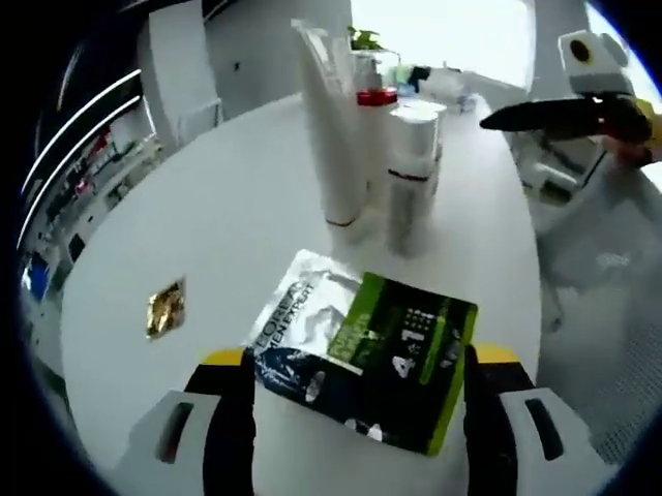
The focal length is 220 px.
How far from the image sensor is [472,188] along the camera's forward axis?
0.257m

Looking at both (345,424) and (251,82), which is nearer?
(345,424)

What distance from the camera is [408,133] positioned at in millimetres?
105

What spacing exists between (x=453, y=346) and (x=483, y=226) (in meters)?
0.143

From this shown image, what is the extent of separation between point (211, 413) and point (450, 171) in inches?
14.10

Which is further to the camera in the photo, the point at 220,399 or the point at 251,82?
the point at 251,82

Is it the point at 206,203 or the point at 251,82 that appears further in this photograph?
the point at 251,82

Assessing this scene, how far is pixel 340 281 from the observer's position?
17.7 centimetres

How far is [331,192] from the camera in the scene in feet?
0.484

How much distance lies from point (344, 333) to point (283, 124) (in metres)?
0.621

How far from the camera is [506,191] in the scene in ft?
0.830

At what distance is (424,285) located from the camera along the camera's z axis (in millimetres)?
171

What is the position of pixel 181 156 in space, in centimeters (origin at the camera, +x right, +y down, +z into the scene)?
(-64.8, -37.0, 57.4)

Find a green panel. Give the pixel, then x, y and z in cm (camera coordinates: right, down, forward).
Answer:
(353, 322), at (0.0, 4.9, 15.0)

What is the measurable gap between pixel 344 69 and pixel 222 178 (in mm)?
350

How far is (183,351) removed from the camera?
14.0 cm

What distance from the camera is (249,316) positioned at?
0.539ft

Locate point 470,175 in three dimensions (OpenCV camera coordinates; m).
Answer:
(0.176, -0.119, 0.280)
